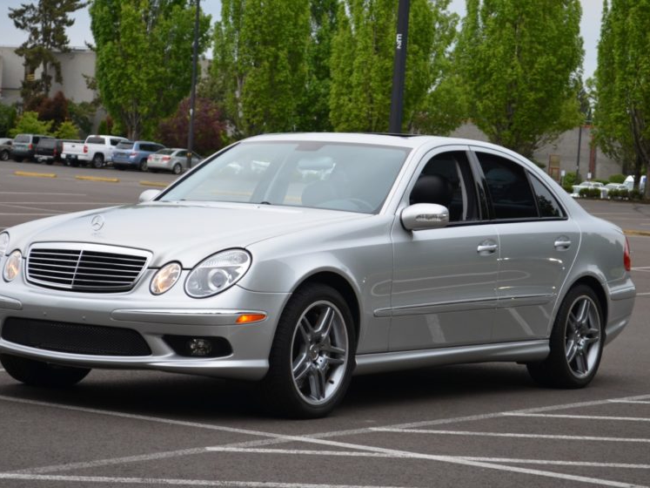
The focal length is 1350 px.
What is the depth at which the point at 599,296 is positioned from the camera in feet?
32.2

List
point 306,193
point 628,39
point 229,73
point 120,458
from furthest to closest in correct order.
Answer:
point 229,73 > point 628,39 > point 306,193 > point 120,458

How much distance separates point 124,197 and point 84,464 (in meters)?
31.9

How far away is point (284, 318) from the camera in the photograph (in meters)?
7.02

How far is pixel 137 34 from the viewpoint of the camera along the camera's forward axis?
78676mm

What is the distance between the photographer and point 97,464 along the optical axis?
18.7ft

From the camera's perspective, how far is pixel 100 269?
6997 mm

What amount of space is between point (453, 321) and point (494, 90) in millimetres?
59799

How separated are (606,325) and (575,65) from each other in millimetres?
60826

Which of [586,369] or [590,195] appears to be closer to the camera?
[586,369]

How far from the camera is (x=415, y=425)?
729 centimetres

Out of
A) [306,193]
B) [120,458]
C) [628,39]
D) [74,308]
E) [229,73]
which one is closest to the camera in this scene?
[120,458]

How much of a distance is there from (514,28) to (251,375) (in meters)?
62.3

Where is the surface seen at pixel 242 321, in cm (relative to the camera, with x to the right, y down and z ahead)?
(-42, 39, 680)

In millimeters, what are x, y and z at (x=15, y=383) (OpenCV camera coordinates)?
(-1841, 830, 8015)

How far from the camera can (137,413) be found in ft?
23.4

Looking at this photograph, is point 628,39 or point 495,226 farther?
point 628,39

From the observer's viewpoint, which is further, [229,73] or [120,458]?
[229,73]

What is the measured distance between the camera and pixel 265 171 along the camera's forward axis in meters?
8.41

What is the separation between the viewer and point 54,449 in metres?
5.98

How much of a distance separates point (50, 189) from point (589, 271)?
99.2 ft

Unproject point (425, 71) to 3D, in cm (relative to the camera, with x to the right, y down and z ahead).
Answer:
(513, -886, 6945)

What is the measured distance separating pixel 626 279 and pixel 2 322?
16.2ft
